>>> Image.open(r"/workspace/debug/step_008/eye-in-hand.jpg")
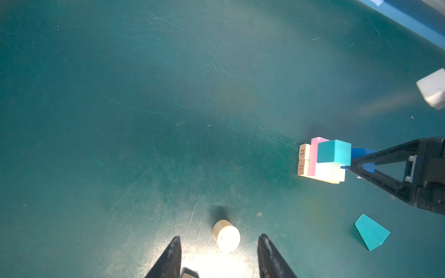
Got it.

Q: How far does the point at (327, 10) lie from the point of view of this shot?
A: Estimated at 12.6 in.
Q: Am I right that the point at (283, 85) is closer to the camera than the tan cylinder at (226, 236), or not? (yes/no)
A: no
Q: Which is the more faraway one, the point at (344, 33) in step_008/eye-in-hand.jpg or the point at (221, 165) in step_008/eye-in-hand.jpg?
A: the point at (344, 33) in step_008/eye-in-hand.jpg
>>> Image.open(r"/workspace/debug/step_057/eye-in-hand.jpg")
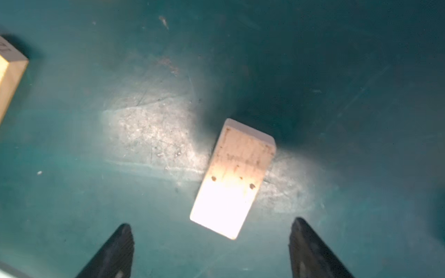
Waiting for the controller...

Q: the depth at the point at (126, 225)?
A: 3.8 in or so.
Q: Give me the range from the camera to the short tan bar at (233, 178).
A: I'd say 5.2 in.
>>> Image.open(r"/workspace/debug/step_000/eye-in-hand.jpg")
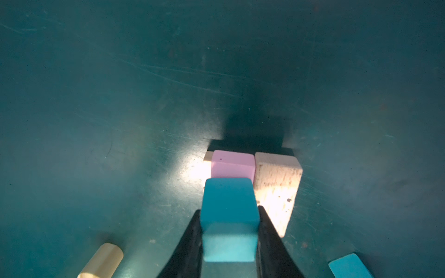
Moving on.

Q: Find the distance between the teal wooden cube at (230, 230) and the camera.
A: 3.0 in.
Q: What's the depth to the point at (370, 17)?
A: It's about 3.6 in away.
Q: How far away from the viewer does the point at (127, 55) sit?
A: I'd say 4.4 in.
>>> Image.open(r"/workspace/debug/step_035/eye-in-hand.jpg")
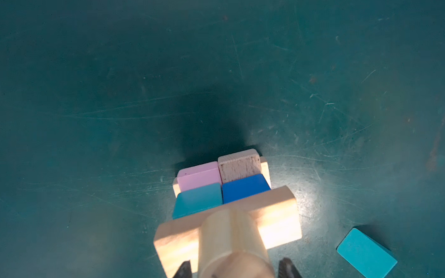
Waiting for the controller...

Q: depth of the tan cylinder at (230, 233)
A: Around 3.5 in.
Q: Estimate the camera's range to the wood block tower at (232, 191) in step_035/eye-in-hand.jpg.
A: 5.3 in.
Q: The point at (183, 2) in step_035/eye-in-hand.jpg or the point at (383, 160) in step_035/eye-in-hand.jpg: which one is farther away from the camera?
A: The point at (383, 160) in step_035/eye-in-hand.jpg is further away.
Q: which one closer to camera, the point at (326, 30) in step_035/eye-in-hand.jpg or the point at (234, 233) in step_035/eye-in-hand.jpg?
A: The point at (234, 233) in step_035/eye-in-hand.jpg is closest.
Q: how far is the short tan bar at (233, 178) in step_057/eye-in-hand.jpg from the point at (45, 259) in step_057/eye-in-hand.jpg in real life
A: ~6.7 in
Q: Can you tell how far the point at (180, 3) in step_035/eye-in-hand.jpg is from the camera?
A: The point at (180, 3) in step_035/eye-in-hand.jpg sits about 6.0 in away.
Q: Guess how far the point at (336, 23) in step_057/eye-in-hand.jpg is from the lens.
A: About 4.5 in.
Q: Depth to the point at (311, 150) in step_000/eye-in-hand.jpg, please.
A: It's roughly 4.9 in from the lens.
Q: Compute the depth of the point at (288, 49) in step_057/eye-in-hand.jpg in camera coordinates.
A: Around 4.8 in.
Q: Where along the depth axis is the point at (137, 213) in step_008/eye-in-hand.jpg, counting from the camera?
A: About 7.8 in.
